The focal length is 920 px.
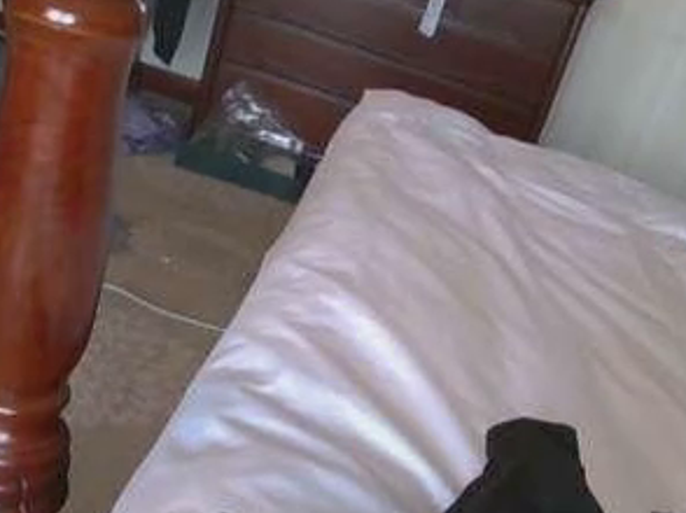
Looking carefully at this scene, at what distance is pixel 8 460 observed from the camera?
70.6cm

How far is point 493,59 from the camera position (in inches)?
122.00

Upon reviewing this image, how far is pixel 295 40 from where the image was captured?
3.15m

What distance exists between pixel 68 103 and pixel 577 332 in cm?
53.3

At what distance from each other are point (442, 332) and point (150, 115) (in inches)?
96.19

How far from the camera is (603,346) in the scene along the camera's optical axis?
89.4 cm

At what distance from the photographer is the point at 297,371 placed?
0.68 meters

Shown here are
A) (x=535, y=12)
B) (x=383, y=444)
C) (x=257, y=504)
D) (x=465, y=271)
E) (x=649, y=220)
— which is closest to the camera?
(x=257, y=504)

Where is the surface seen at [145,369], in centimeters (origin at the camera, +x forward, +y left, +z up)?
(181.3, 38.3, -22.4)

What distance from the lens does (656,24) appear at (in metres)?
3.47

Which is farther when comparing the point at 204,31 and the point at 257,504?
the point at 204,31

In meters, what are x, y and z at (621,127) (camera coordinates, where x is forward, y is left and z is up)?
(3.608, -1.102, 0.507)

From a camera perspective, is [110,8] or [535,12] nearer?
[110,8]

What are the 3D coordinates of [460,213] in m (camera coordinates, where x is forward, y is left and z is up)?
(1.182, -0.153, 0.054)

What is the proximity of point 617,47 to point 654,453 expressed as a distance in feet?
10.02

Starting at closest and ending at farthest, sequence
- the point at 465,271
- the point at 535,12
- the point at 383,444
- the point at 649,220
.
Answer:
1. the point at 383,444
2. the point at 465,271
3. the point at 649,220
4. the point at 535,12

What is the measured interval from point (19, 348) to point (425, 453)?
30.2 cm

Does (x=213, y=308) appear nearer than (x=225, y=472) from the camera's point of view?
No

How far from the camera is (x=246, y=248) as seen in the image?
2523 millimetres

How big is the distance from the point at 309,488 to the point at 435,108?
1218 mm

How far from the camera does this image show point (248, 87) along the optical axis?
3.21 metres

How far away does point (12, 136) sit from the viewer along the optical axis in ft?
2.02

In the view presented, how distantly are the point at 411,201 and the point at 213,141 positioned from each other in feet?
6.52
